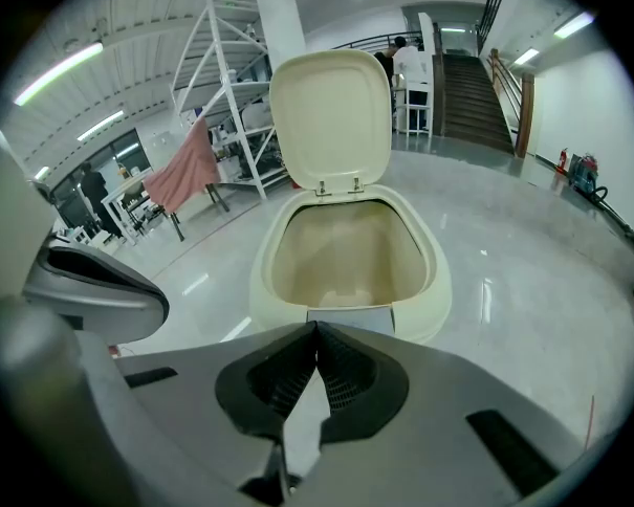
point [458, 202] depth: 832 millimetres.
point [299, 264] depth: 325 millimetres.
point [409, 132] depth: 1632 millimetres.
